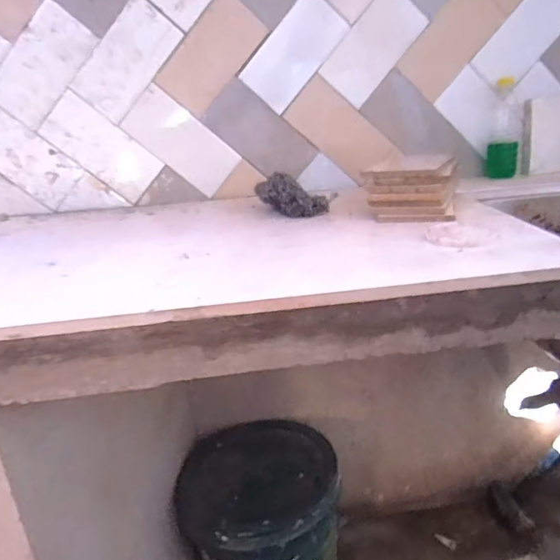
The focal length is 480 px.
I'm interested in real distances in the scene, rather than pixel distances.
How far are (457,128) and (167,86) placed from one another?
550mm

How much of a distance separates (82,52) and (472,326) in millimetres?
785

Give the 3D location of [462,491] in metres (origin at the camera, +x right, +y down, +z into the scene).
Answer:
(0.474, 0.545, 1.192)

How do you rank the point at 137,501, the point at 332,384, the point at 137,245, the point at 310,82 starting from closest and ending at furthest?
the point at 137,245 → the point at 137,501 → the point at 310,82 → the point at 332,384

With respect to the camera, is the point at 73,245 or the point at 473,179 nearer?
the point at 73,245

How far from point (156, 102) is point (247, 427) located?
70.6 centimetres

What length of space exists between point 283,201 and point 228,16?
371mm

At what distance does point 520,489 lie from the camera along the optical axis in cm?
117.1

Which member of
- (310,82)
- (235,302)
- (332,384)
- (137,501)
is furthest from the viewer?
(332,384)

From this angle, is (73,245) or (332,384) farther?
(332,384)

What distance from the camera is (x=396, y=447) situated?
1.151 meters

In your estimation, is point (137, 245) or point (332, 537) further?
point (332, 537)

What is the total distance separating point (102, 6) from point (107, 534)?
82.4 cm

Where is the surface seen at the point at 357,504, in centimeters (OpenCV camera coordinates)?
(19.6, 55.5, 117.2)

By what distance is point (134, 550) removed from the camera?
2.480 feet

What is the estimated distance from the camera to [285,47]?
2.788ft

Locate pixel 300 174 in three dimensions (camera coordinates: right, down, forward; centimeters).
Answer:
(4.3, -20.5, 92.7)

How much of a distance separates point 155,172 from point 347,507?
0.905m

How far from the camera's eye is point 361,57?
86.2 cm

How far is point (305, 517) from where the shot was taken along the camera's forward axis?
0.845m

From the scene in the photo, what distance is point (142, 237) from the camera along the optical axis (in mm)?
668

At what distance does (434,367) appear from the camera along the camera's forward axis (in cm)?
109.0

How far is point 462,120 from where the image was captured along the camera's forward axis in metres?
0.898
